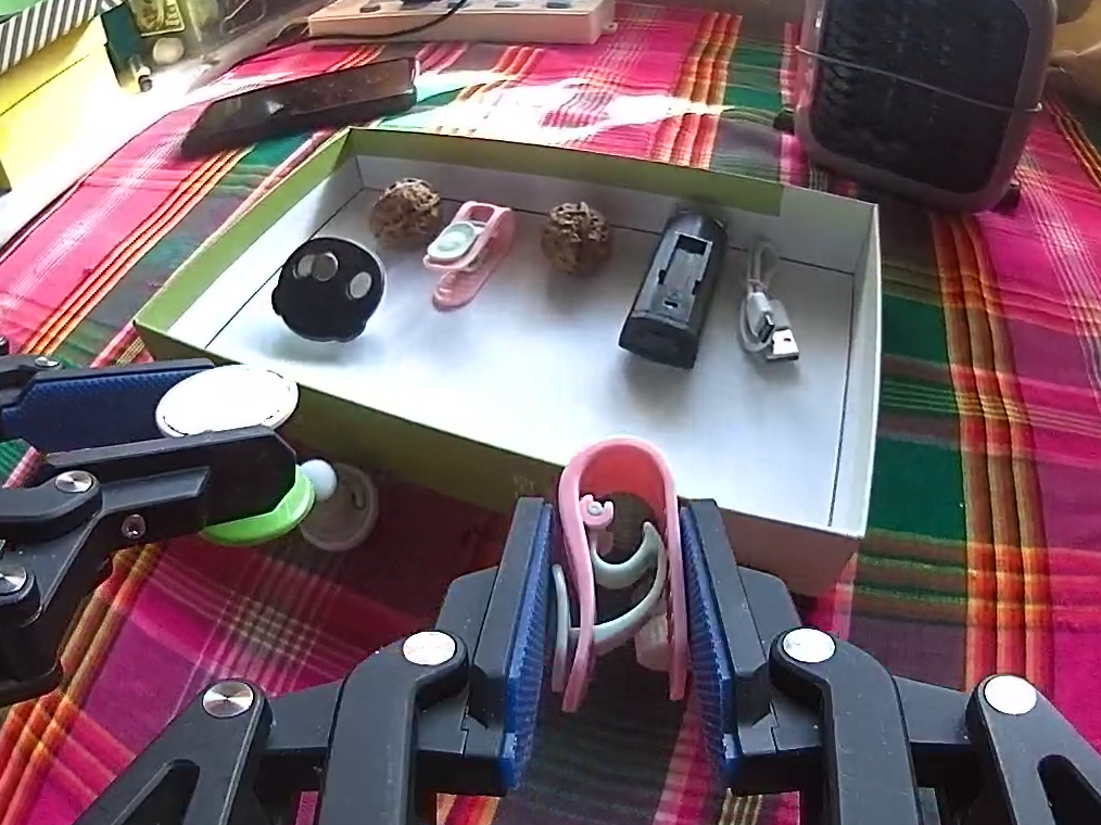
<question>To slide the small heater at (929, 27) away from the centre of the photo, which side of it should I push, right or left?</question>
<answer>left</answer>
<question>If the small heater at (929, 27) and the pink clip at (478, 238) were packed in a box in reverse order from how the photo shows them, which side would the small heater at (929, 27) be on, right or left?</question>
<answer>left</answer>
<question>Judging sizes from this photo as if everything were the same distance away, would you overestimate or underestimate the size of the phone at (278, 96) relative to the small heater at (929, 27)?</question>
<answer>underestimate</answer>
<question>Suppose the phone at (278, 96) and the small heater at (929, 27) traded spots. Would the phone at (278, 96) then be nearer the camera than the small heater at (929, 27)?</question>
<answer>yes</answer>
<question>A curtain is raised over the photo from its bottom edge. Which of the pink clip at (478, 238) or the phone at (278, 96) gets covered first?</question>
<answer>the pink clip</answer>
